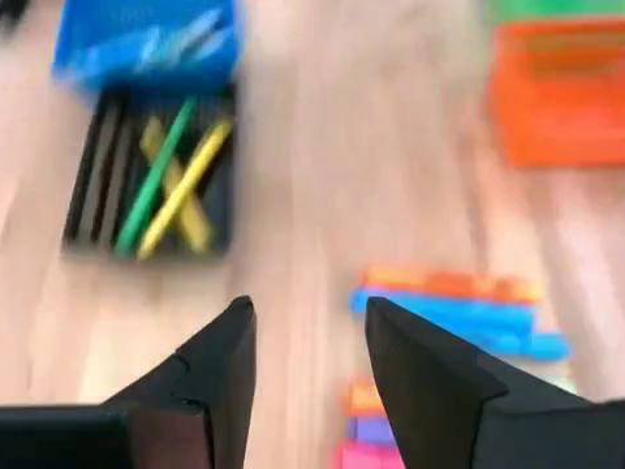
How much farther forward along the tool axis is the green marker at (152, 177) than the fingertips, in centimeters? 23.4 centimeters.
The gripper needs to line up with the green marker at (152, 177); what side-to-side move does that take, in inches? Left: 4.0 inches.
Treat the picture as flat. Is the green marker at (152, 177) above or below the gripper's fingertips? Above.
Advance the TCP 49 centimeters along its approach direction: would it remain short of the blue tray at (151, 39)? Nope.
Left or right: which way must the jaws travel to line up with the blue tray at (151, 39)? Left.
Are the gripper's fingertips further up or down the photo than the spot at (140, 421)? Up.
